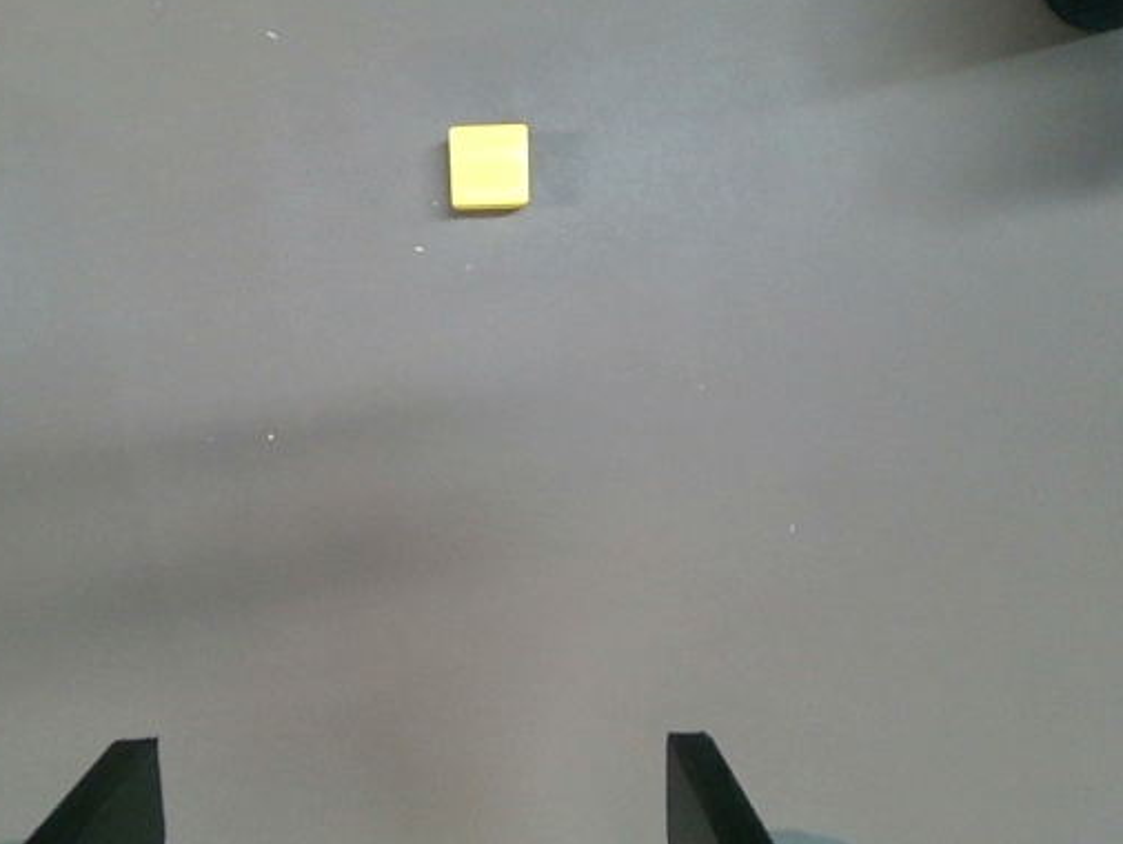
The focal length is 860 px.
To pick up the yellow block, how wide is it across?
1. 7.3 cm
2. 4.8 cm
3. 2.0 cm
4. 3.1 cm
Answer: 2. 4.8 cm
